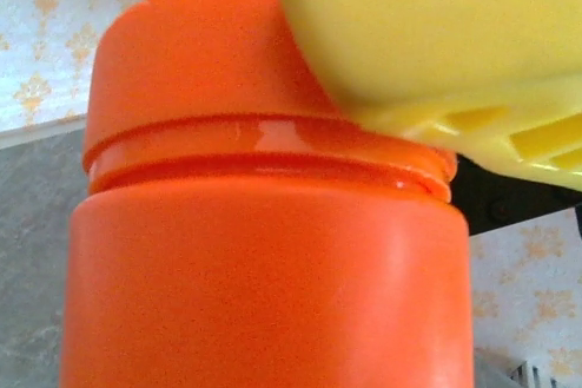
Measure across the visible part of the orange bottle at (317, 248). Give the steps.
Real span ≈ 5.0 cm
Edges: (71, 248), (465, 248)
Apparent span = 465 - 71 = 394 px
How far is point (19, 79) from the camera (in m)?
0.552
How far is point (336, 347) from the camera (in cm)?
4.8
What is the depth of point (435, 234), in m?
0.053
